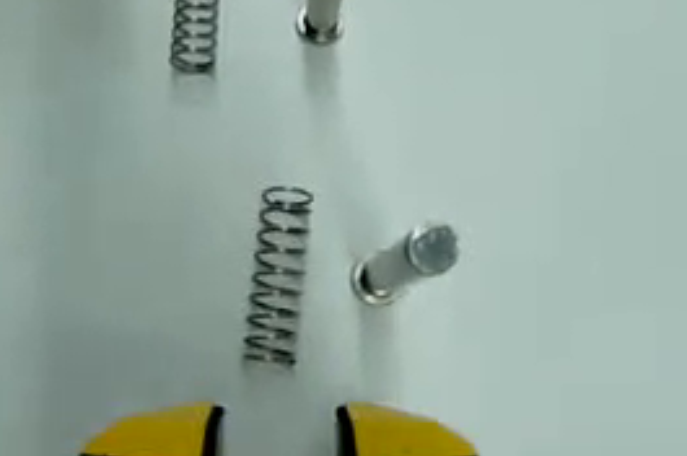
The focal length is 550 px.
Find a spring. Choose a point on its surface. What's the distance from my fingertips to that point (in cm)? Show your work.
Where the fingertips would meet: at (297, 400), depth ≈ 12.5 cm
Spring: at (286, 208), depth ≈ 17.1 cm
Ahead = object depth - fingertip depth = 17.1 - 12.5 = 4.6 cm
Right of the fingertips ≈ -0.3 cm
Down from the fingertips ≈ -4.4 cm
Straight-line distance = √(ahead² + right² + down²) = √(4.6² + (-0.3)² + (-4.4)²) = 6.4 cm
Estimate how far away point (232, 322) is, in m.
0.158
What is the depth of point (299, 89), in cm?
18.6
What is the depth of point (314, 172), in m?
0.175
